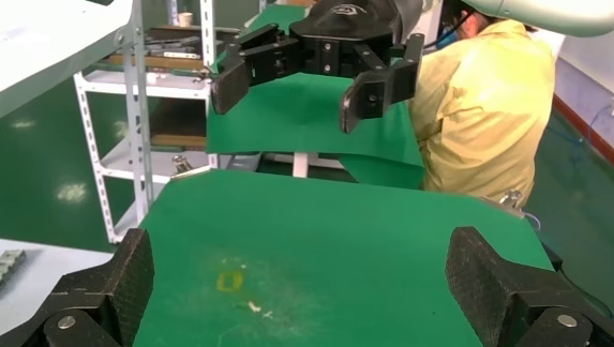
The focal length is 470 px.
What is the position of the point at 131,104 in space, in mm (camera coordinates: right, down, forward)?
(-247, -96, 642)

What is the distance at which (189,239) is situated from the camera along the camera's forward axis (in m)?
0.642

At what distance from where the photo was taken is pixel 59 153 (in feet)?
8.642

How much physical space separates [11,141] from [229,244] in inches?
105.40

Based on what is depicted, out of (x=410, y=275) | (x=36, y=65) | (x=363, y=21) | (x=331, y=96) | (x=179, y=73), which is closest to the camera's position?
(x=363, y=21)

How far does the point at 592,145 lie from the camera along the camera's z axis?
11.641 ft

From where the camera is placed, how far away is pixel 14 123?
114.28 inches

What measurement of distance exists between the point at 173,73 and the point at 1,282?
113.3cm

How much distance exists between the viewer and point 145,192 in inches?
27.90

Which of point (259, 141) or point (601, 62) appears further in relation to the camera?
point (601, 62)

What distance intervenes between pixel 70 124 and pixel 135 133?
267.1 cm

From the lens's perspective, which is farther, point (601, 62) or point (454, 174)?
point (601, 62)

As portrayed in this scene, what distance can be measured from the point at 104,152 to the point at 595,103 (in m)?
3.417

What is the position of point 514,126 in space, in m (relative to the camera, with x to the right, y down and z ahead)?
(0.596, -0.131, 1.418)

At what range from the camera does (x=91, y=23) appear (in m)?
0.528

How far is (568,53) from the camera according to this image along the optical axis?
13.325ft

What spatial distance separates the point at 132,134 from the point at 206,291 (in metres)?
0.266

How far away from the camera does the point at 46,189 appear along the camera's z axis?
2.308 meters

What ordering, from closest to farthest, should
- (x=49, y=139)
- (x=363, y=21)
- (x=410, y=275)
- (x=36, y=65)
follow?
(x=363, y=21)
(x=36, y=65)
(x=410, y=275)
(x=49, y=139)

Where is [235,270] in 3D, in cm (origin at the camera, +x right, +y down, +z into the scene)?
(-9.4, 12.7, 59.6)

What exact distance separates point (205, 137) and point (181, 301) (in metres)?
1.463

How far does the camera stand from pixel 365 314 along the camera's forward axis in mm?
552
